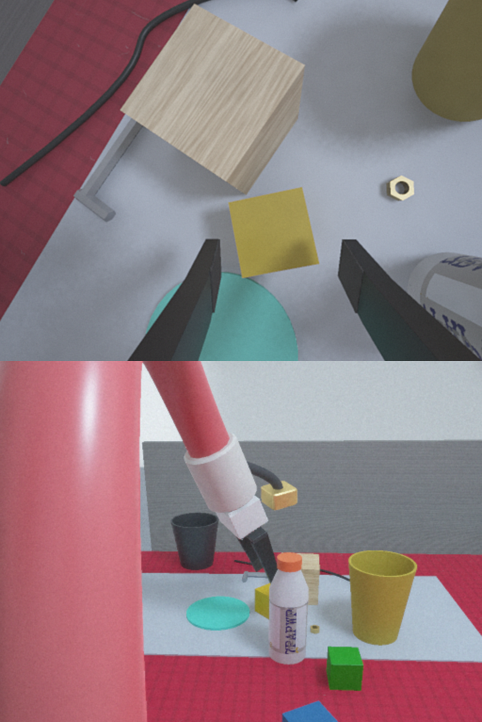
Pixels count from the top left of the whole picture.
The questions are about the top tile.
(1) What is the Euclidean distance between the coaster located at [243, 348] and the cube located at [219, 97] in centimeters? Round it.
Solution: Approx. 14 cm.
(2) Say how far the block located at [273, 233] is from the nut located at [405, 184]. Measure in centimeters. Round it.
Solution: Approx. 9 cm.
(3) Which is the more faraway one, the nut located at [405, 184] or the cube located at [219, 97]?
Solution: The nut.
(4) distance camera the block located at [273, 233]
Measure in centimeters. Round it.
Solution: Approx. 13 cm.
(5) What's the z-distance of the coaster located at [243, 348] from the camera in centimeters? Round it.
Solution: Approx. 15 cm.
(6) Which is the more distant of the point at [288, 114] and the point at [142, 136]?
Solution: The point at [142, 136].
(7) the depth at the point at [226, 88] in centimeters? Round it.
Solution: Approx. 12 cm.
